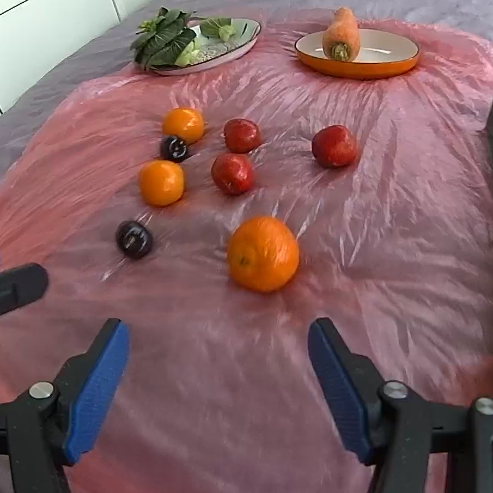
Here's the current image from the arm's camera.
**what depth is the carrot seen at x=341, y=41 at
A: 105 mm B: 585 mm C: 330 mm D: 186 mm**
C: 330 mm

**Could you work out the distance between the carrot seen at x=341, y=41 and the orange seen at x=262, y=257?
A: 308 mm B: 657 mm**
A: 308 mm

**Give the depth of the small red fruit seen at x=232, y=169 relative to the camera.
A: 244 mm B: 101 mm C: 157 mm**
A: 244 mm

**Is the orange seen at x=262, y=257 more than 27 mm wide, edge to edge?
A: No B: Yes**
B: Yes

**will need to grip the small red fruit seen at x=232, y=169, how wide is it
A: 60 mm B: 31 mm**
B: 31 mm

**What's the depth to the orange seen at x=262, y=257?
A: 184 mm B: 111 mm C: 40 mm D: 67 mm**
A: 184 mm

